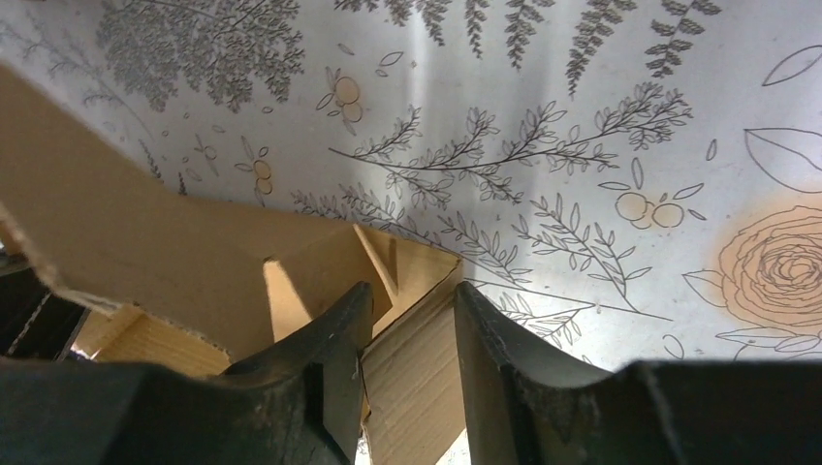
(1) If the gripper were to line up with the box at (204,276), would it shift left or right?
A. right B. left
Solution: B.
